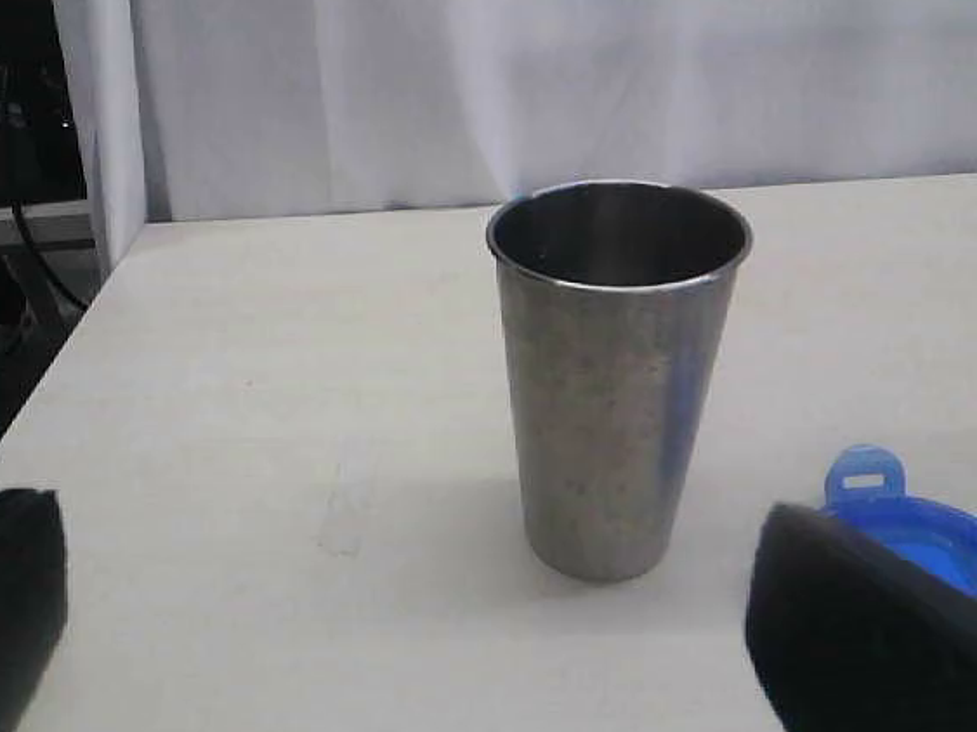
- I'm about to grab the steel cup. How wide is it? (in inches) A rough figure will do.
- roughly 3 inches
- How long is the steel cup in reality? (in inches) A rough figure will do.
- roughly 6 inches
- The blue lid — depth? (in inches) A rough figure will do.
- roughly 14 inches
